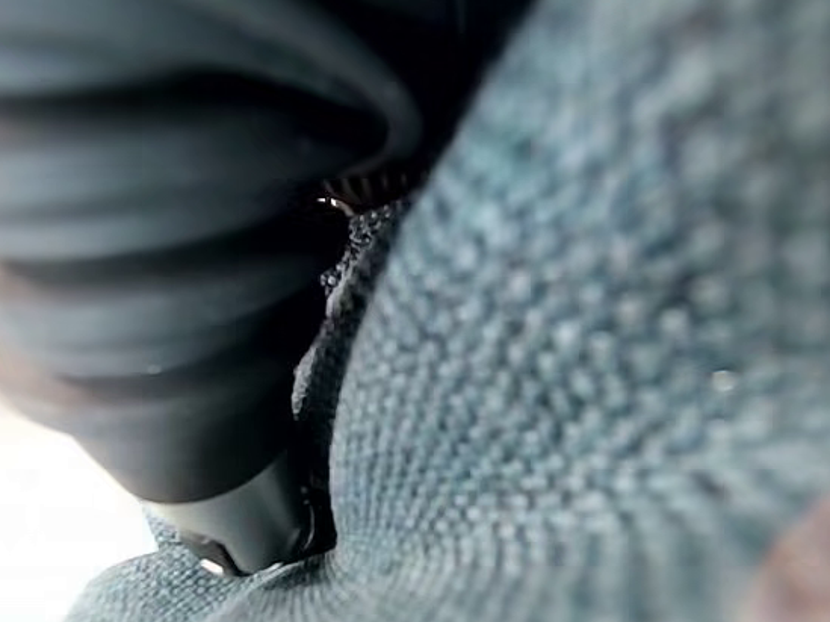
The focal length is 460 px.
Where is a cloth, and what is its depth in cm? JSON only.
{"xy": [632, 347], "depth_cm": 3.5}
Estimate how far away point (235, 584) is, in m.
0.074
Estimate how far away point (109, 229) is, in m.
0.036
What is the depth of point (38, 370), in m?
0.051
